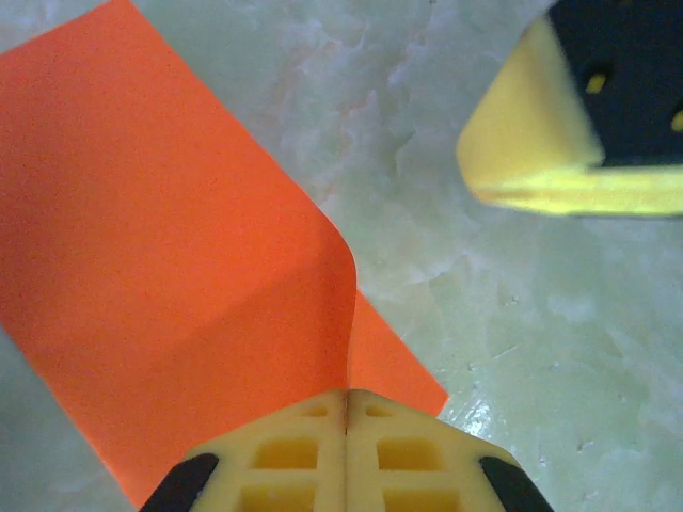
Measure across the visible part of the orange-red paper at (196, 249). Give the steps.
Actual size ≈ 10.8 cm
Edges: (36, 368), (291, 181)
Size in the image = √((291 - 36)² + (368 - 181)²) = 316 px
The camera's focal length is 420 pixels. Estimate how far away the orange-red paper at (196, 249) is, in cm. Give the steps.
Depth = focal length × actual size / size in the image = 420 × 10.8 / 316 = 14.4 cm
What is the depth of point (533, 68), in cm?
8.9
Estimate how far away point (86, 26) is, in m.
0.170
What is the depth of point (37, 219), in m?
0.142
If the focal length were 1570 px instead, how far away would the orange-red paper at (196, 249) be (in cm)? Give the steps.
Depth = focal length × actual size / size in the image = 1570 × 10.8 / 316 = 53.7 cm
